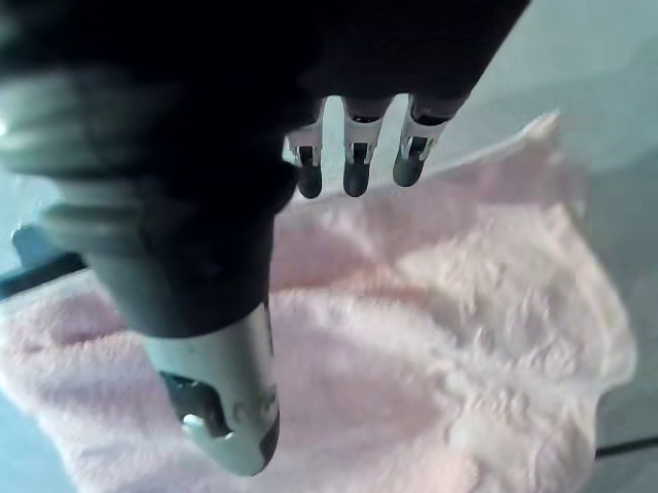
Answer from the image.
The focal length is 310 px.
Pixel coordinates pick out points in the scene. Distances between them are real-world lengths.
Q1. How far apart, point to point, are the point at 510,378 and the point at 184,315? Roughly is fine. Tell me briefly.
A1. Estimated: 29 cm.

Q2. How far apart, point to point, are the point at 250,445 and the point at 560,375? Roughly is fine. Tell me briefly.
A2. Estimated: 28 cm.

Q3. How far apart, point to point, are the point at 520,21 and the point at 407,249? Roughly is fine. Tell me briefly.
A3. Estimated: 17 cm.

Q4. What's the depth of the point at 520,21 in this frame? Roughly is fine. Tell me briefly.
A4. Looks like 20 cm.

